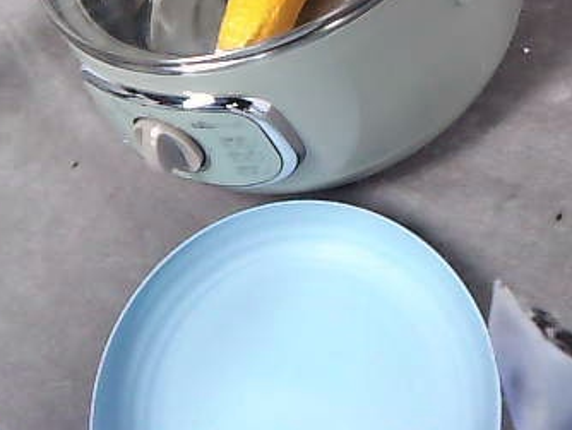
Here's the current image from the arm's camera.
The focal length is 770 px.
- How much higher or lower than the tool line is the plate at (297, 377), as seen by the wrist camera?
- 0.163 m down
- How much do the fingers need to go left or right to get in line with the plate at (297, 377)?
- 0.032 m to the right
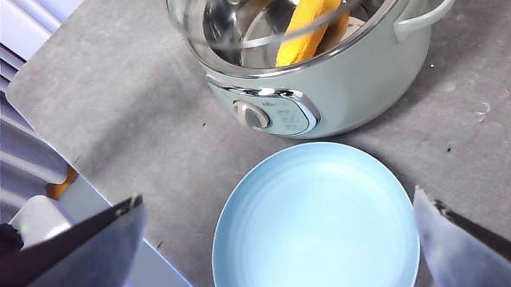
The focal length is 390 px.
- How much higher or lower than the tool line is the plate at (316, 232), as seen by the wrist camera?
- 0.161 m down
- How much do the fingers need to go left or right to get in line with the plate at (316, 232)?
- 0.032 m to the right
